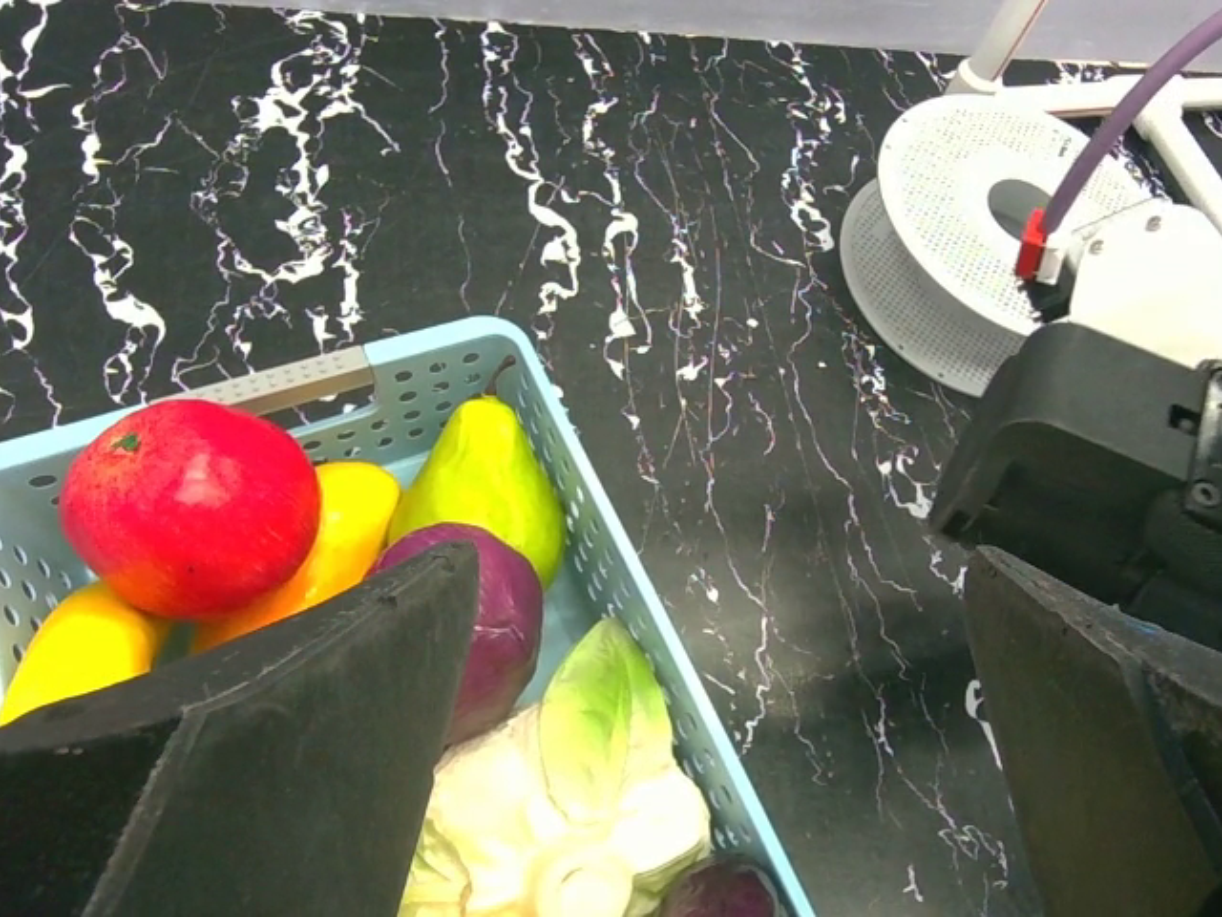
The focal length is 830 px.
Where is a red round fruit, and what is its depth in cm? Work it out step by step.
Position in the image: (189, 501)
Edges: (120, 418), (264, 591)
Size in pixels = sqrt((264 - 120)**2 + (591 - 418)**2) = 225 px
Physical size ~ 7.4 cm
Distance from the camera = focal length * physical size / size in pixels = 830 * 7.4 / 225 = 27.3 cm
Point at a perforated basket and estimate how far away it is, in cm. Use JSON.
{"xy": [426, 367], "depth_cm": 35.0}
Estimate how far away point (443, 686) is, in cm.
13.4
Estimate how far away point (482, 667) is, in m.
0.272
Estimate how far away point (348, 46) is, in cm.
51.9
